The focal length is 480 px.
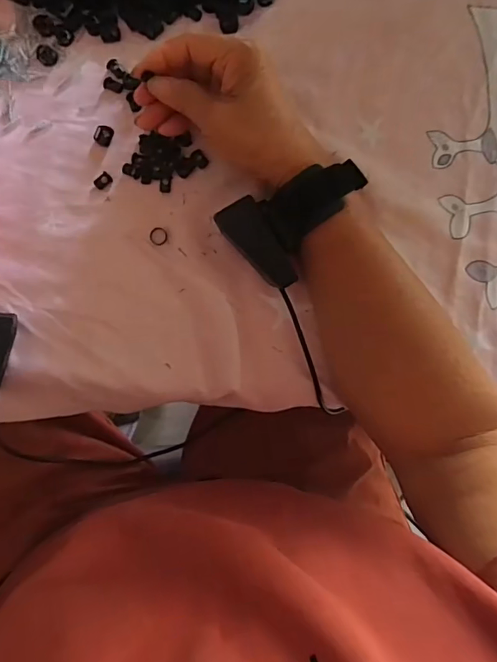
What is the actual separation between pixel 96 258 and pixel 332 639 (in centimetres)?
28.7

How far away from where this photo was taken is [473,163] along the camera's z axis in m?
0.370

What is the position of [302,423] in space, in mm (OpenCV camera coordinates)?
(47, 79, 437)

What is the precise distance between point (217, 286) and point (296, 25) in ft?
0.706

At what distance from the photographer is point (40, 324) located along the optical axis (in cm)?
37.1

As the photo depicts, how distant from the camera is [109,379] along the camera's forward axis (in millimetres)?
380

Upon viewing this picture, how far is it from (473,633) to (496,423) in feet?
0.400

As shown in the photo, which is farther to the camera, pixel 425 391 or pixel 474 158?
pixel 474 158

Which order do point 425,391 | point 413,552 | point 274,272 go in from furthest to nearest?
point 274,272 > point 425,391 > point 413,552

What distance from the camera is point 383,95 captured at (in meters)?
0.363

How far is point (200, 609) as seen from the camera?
27.2 centimetres

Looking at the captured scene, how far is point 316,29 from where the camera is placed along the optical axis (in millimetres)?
360

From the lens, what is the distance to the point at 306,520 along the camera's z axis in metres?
0.329

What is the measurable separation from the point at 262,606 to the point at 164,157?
308 mm

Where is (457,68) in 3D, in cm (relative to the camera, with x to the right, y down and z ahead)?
(16.2, -20.6, 36.2)

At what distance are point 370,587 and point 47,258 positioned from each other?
31.0cm

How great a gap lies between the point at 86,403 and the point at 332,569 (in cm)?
23.3

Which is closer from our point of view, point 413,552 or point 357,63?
point 413,552

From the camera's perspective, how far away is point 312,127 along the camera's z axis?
1.206 ft

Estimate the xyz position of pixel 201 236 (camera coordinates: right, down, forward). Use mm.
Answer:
(-37, -75, 368)

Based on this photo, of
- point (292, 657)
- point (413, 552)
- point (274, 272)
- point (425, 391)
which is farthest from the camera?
point (274, 272)

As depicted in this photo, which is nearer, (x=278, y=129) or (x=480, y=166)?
(x=278, y=129)

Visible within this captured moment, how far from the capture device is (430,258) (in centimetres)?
37.1
